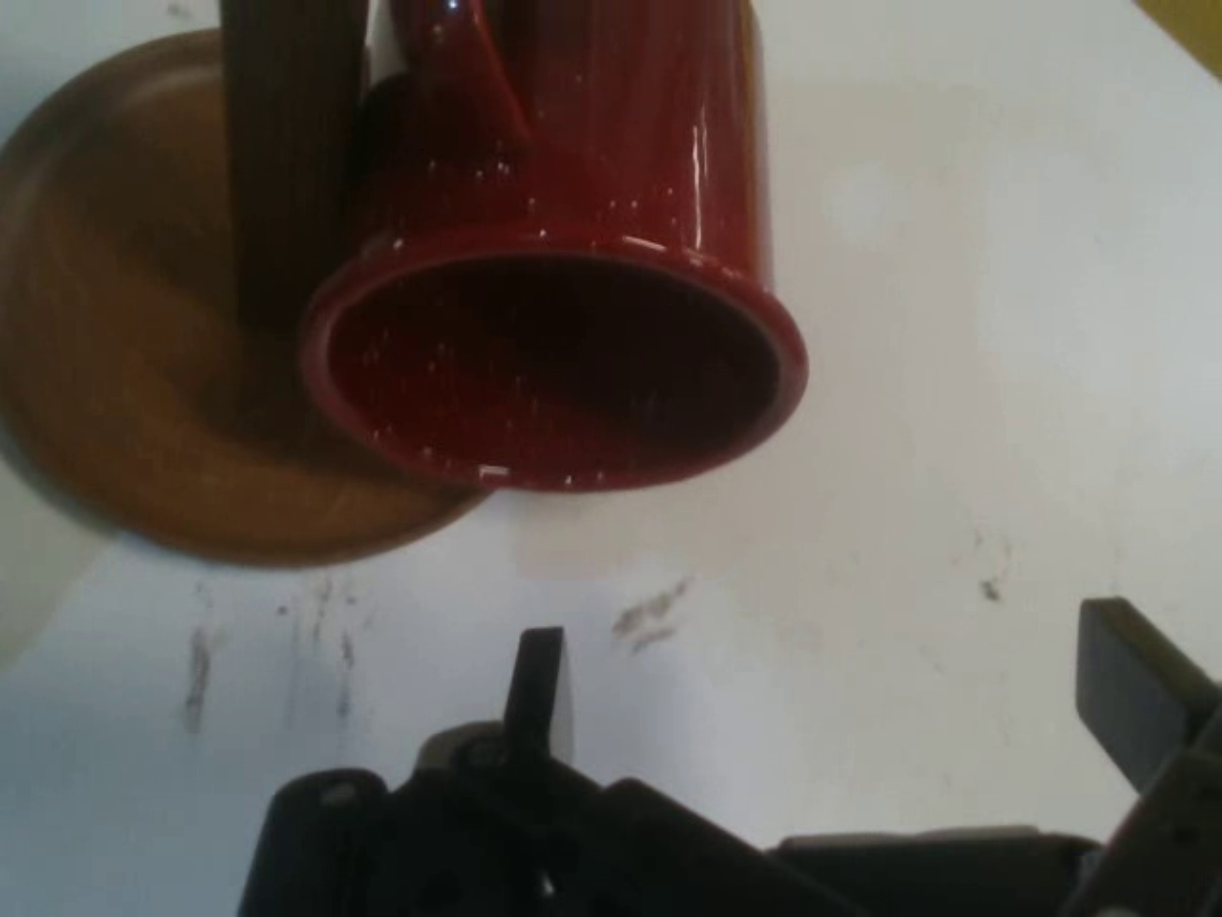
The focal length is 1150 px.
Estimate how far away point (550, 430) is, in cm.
26.3
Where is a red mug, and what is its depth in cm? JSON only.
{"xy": [548, 316], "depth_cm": 27.9}
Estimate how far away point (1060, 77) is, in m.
0.40
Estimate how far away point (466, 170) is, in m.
0.20
